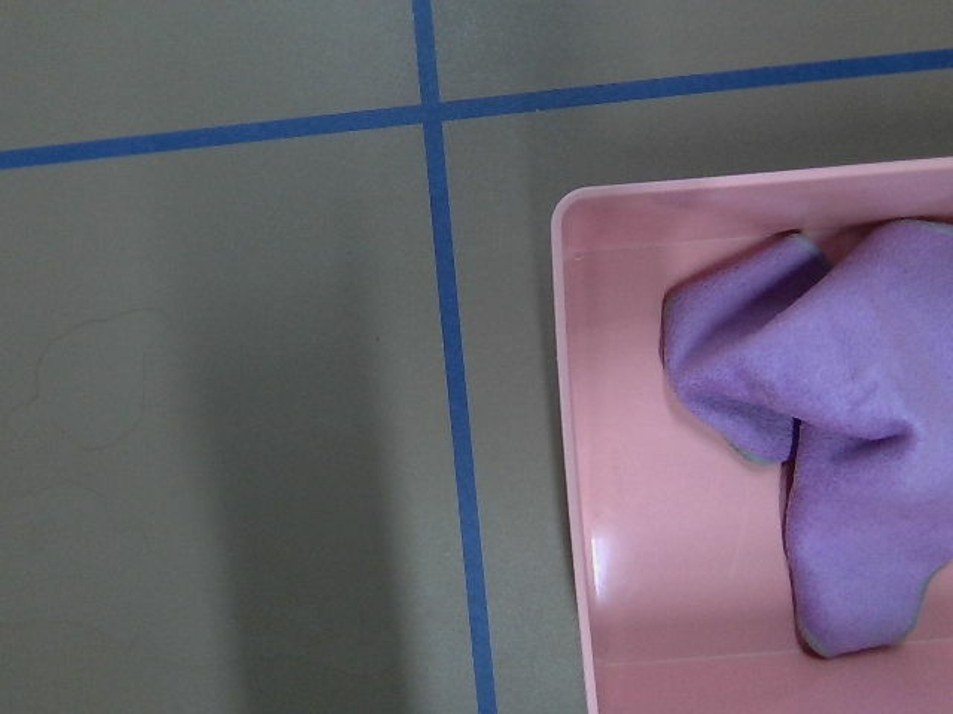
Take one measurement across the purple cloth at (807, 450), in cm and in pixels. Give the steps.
Physical span ≈ 21.1 cm
Edge pixels: (807, 238), (807, 646)
Apparent span = 646 - 238 = 408 px
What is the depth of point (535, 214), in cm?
36.5
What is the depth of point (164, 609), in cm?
37.5
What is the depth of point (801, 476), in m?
0.339
